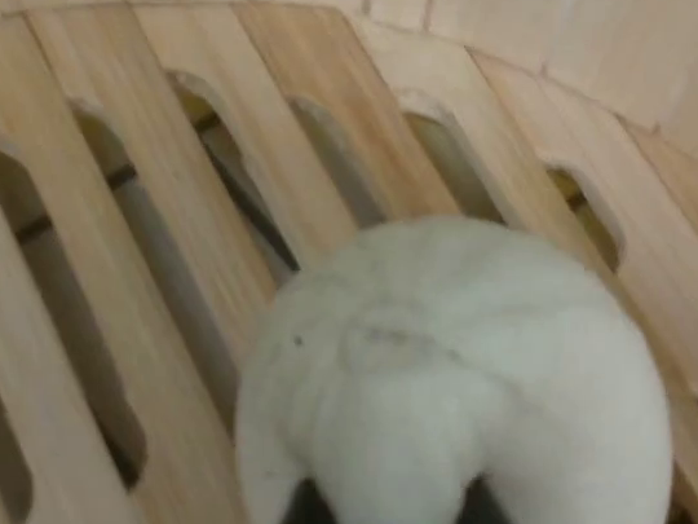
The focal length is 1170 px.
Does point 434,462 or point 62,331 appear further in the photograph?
point 62,331

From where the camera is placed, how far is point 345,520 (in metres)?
0.096

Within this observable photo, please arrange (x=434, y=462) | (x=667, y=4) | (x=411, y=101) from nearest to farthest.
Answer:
1. (x=434, y=462)
2. (x=667, y=4)
3. (x=411, y=101)

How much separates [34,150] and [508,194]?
0.069m

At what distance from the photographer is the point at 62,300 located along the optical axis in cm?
16.5

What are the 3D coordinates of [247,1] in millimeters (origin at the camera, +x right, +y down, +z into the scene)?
(-15, -40, 178)

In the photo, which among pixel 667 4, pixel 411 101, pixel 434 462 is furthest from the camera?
pixel 411 101

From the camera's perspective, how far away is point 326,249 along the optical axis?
16.7 centimetres

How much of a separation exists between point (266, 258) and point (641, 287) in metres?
0.054

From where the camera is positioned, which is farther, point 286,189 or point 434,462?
point 286,189

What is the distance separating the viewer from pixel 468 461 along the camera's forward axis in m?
0.099

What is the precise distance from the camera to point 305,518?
0.104 meters

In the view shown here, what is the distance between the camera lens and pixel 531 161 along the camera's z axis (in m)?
0.174

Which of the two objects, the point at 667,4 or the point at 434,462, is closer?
the point at 434,462

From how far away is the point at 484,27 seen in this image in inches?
6.76

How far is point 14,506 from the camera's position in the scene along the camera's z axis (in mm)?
153

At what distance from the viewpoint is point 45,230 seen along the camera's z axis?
0.551ft

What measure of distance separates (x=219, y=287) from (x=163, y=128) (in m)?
0.026

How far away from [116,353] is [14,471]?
20 millimetres

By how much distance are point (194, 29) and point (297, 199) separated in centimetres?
3.1

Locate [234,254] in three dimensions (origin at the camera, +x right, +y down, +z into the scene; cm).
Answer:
(-1.6, -0.1, 16.6)

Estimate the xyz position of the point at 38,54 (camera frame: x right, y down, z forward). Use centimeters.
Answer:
(-4.6, -3.1, 17.3)

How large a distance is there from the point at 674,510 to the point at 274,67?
0.280 feet
